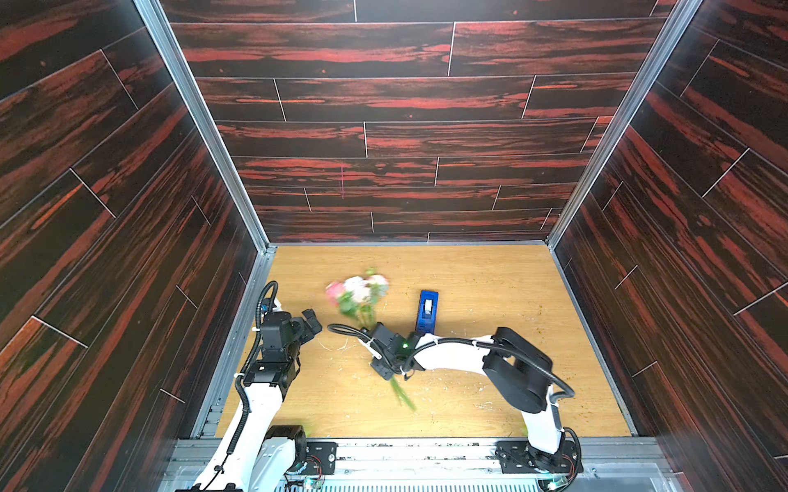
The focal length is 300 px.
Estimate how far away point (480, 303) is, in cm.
105.1
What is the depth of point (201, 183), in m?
0.87
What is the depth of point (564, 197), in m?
1.08
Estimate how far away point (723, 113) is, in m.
0.60
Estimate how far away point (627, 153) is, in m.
0.86
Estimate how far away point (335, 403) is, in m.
0.84
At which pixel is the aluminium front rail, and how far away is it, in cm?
(647, 464), 74.1 cm
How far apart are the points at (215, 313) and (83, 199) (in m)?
0.47
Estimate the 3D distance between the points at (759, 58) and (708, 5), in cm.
22.4
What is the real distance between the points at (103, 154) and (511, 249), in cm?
122.5
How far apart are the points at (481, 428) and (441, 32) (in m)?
0.99
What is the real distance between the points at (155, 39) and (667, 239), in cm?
129.9
